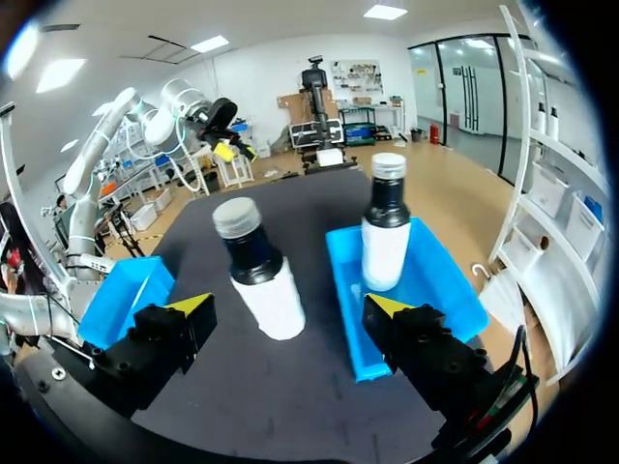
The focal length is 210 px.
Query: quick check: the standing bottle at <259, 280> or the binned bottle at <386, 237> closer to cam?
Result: standing bottle
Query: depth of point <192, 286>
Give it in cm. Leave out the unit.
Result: 36.5
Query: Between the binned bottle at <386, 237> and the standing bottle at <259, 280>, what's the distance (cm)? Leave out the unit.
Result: 15.3
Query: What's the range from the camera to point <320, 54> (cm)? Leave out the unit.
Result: 303.9
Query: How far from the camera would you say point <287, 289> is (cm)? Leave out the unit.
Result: 21.4
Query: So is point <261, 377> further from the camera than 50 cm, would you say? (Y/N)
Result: N
